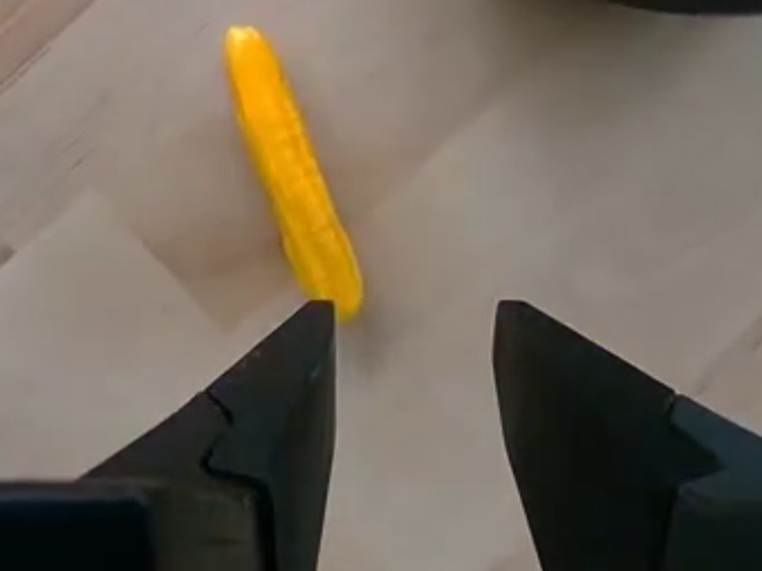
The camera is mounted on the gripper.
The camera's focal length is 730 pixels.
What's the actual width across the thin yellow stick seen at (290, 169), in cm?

around 1.4 cm

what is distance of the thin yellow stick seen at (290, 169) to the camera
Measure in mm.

around 154 mm

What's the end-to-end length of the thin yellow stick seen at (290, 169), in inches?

around 2.7 in

